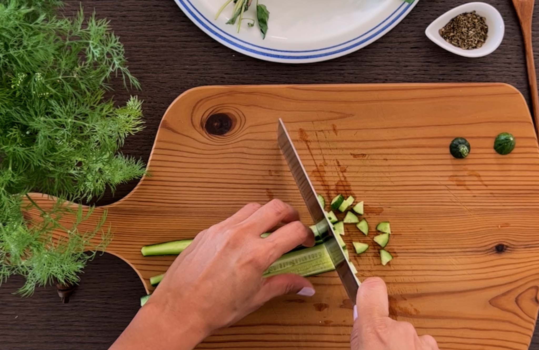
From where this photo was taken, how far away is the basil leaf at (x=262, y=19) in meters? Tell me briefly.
Looks like 0.520 metres.
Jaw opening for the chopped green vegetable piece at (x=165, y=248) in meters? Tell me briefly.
Looks like 0.012 metres.
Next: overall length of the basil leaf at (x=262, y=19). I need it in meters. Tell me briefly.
Best guess, 0.032 metres.
